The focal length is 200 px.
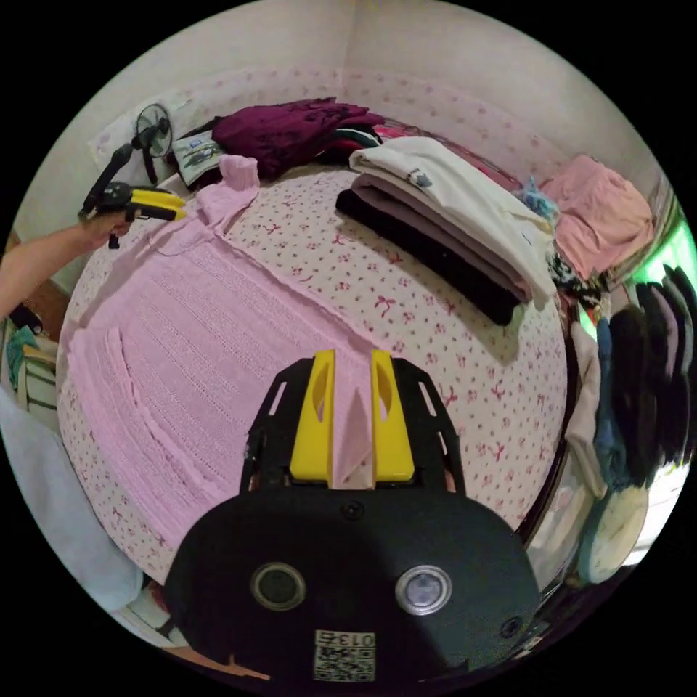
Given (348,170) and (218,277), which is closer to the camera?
(218,277)

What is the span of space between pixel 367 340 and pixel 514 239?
10.95 inches

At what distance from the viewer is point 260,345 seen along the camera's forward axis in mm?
243

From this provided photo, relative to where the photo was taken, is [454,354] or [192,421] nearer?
[192,421]

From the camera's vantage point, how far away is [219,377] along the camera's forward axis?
22.3 cm

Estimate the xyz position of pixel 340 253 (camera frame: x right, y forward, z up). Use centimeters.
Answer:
(-1.7, 31.6, 16.8)

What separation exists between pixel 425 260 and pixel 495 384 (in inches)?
9.40

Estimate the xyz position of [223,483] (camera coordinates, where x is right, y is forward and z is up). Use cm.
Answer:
(-14.8, 18.3, -15.1)

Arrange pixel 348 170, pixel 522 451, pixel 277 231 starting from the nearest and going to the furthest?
1. pixel 522 451
2. pixel 277 231
3. pixel 348 170

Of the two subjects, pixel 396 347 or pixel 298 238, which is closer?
pixel 396 347

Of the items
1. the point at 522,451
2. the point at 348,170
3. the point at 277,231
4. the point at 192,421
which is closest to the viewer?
the point at 192,421

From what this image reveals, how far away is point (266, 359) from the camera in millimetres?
238

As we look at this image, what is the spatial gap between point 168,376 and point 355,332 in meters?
0.27

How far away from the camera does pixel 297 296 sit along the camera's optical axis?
0.28 metres

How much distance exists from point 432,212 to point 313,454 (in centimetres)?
33.5

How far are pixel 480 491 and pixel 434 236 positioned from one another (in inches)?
15.53

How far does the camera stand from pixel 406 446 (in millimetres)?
67

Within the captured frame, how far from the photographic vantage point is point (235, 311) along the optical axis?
257 mm

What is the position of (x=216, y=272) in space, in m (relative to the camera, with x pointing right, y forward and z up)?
(-0.215, 0.271, 0.131)

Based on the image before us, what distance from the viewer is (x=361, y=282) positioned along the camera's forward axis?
301mm

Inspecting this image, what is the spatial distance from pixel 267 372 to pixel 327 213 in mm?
332

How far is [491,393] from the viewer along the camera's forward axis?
0.27m

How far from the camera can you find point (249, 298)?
270 mm
